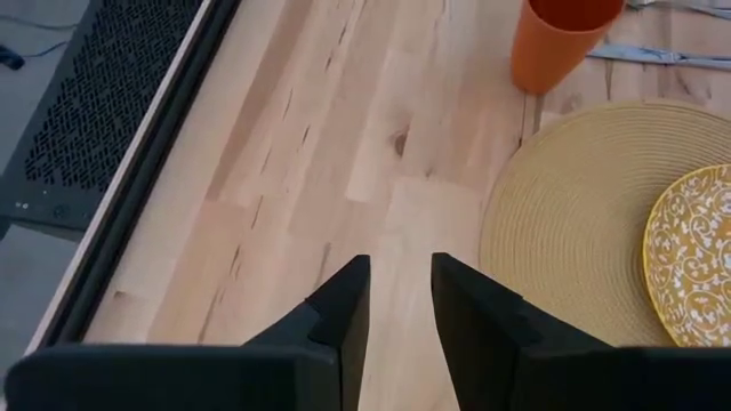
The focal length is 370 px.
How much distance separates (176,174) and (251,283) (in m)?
0.137

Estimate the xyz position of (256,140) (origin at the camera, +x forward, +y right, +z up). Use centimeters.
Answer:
(37.8, -11.5, 7.0)

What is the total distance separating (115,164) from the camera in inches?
23.79

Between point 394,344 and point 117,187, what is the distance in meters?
0.294

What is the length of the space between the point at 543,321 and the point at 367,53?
40.0cm

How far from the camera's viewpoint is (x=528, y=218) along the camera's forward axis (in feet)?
1.163

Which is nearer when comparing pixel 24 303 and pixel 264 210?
pixel 264 210

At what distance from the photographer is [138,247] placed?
0.344 metres

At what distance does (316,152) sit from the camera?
0.375m

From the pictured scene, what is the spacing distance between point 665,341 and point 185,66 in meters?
0.528

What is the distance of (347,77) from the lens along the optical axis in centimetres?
40.3

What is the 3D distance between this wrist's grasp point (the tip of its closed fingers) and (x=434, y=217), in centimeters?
25.2

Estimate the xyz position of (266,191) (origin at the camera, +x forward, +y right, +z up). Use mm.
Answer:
(362, -100, 18)

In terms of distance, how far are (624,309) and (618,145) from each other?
16.7 centimetres

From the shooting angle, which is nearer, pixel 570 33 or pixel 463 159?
pixel 570 33

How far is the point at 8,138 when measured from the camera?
1.259 m

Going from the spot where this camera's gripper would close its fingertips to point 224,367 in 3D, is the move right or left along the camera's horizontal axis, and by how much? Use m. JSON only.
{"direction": "left", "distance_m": 0.024}

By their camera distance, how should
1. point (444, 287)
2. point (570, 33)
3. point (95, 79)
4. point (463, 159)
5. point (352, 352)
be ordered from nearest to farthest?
point (352, 352) < point (444, 287) < point (570, 33) < point (463, 159) < point (95, 79)

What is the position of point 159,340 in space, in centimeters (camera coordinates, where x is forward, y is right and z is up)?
(31.9, -18.2, -11.4)

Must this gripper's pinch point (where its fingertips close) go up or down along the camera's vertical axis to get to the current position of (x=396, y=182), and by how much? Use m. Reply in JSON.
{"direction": "up", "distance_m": 0.046}

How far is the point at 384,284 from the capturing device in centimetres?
33.6

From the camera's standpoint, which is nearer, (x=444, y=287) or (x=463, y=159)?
(x=444, y=287)

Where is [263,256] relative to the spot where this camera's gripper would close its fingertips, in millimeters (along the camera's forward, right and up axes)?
(233, -108, -24)

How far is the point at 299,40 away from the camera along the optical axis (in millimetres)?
417

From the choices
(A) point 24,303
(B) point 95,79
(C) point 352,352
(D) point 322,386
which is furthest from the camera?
(A) point 24,303

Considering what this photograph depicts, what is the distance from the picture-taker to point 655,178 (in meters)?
0.369

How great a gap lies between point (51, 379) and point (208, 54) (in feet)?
1.436
